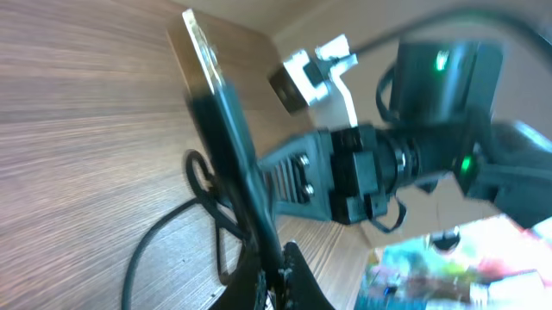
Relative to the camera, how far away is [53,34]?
33.4 cm

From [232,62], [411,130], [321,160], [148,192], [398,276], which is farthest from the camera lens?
[398,276]

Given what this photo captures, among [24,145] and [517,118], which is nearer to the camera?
[24,145]

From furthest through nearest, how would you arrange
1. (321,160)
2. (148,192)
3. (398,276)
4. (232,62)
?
(398,276) > (232,62) > (148,192) > (321,160)

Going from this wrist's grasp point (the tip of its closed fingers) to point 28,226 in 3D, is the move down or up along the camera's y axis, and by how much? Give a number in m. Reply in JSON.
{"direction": "down", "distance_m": 0.030}

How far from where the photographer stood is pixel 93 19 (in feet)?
1.27

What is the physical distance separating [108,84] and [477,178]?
1.384 feet

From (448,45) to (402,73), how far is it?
35 mm

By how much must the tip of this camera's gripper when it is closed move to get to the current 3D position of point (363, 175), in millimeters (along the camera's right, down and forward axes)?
(58, -21, 89)

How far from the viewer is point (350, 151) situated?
19.1cm

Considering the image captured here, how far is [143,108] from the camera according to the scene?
15.81 inches

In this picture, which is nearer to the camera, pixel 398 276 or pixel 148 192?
pixel 148 192

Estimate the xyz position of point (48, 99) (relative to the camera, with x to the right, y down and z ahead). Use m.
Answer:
(-0.250, -0.062, 0.303)

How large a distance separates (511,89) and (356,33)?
0.41m

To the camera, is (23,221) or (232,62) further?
(232,62)

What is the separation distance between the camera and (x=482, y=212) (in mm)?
760

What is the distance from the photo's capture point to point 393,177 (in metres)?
0.22

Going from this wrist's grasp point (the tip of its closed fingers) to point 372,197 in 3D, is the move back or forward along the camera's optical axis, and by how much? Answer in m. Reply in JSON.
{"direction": "forward", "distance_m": 0.089}

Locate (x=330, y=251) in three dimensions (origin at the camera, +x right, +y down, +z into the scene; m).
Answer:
(0.134, 0.238, 0.690)

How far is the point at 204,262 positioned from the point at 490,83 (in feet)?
1.22

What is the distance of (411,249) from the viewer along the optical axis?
2.28 meters

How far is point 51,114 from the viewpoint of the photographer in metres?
0.30

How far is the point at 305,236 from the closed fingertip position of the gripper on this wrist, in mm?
553

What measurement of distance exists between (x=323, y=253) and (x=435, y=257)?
1972 millimetres

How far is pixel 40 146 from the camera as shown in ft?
0.92

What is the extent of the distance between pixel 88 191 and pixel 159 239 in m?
0.10

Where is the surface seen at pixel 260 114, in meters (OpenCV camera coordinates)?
(-0.038, -0.098, 0.670)
